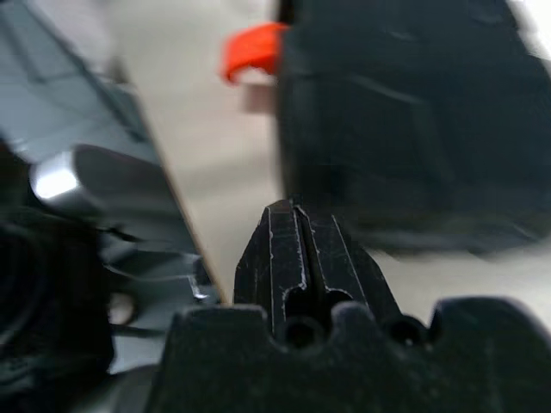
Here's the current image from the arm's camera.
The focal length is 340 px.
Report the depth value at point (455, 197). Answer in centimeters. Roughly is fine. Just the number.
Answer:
11
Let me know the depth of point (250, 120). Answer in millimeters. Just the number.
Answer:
208
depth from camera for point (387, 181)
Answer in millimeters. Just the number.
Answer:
117
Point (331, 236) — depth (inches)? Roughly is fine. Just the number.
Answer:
3
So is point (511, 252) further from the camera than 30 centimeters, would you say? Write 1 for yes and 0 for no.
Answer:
0
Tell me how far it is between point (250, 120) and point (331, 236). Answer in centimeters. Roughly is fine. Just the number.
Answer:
14
